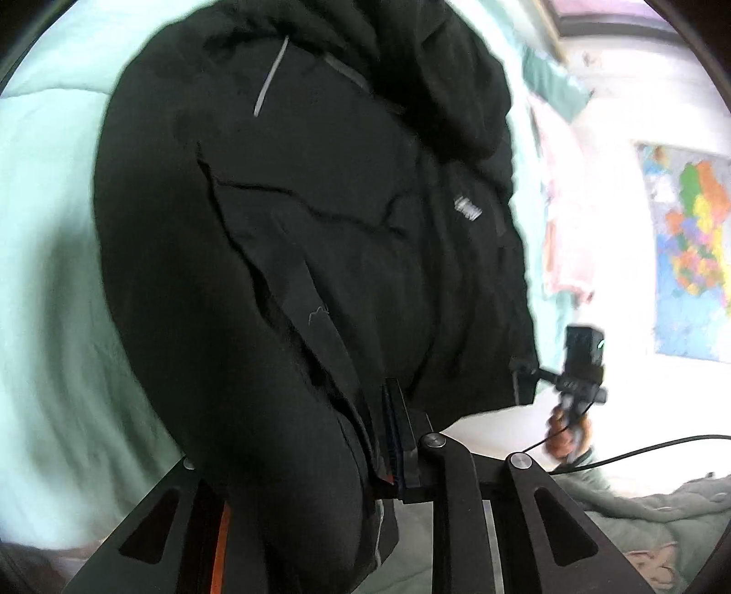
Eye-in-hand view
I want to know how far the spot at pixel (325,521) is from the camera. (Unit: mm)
65
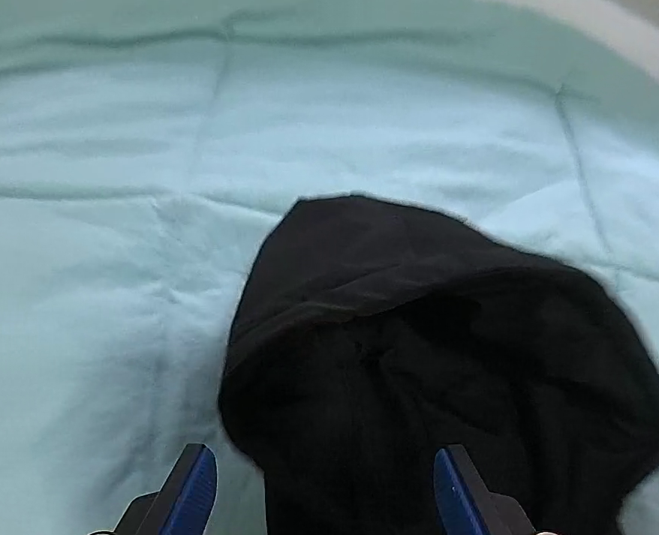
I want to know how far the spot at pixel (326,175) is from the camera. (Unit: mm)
342
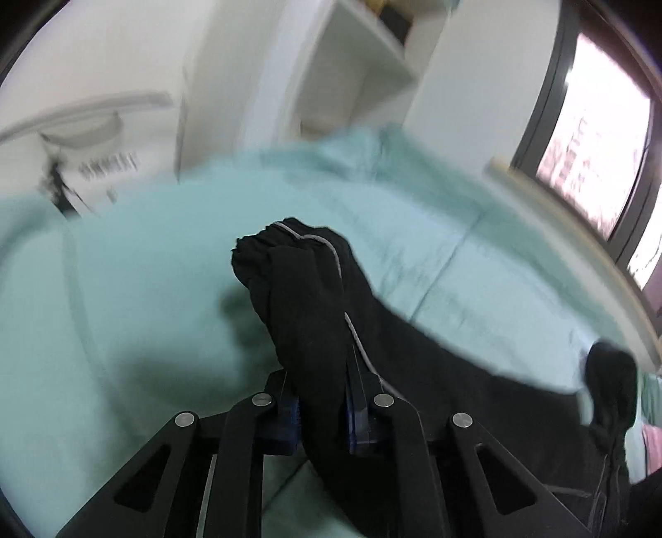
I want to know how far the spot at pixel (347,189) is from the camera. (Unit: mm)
441
